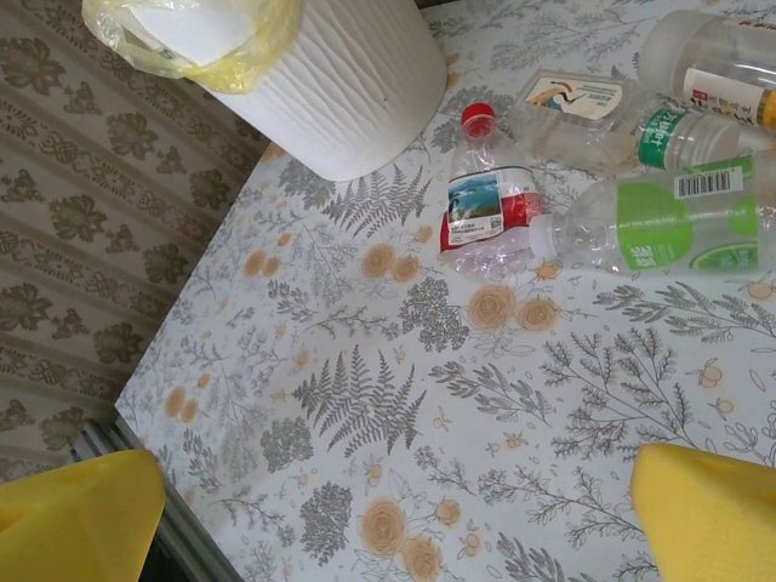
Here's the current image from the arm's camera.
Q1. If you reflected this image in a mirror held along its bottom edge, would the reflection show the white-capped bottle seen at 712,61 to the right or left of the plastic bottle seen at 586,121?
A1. Right.

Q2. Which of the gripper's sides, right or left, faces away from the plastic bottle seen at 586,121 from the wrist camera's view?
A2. Left.

